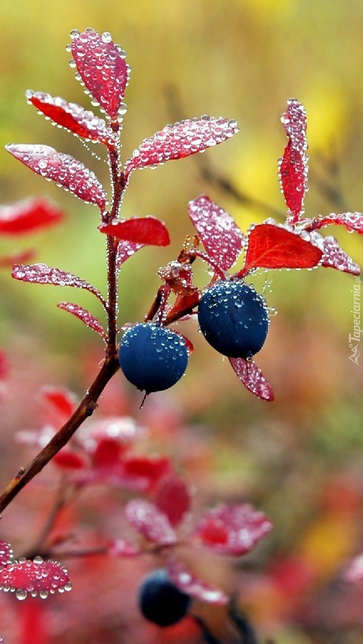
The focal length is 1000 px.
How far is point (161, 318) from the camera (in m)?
0.127
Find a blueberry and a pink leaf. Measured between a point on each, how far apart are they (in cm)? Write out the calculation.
Blueberry: at (233, 318), depth ≈ 12.1 cm
Pink leaf: at (294, 158), depth ≈ 12.4 cm
Gap across the image ≈ 2.1 cm
Depth gap = 12.4 - 12.1 = 0.3 cm
Straight-line distance = sqrt(gap across the image^2 + depth gap^2) = sqrt(2.1^2 + 0.3^2) = 2.1 cm
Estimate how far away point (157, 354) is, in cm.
12.2
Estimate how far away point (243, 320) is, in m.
0.123
